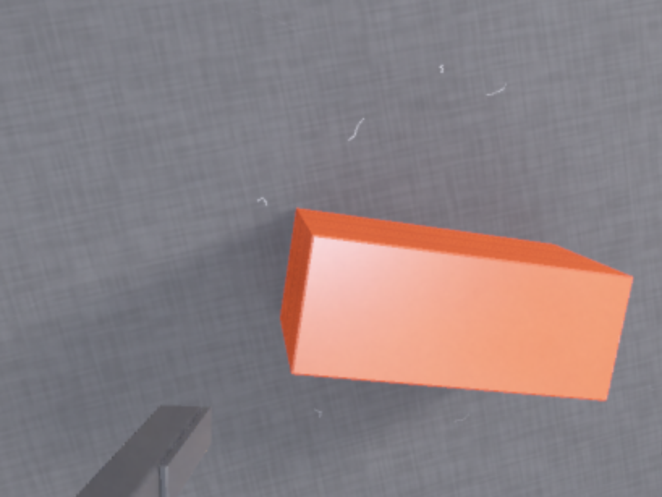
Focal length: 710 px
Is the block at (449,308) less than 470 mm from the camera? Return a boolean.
True
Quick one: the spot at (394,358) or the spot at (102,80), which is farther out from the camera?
The spot at (102,80)
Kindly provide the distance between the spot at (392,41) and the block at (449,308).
95 mm
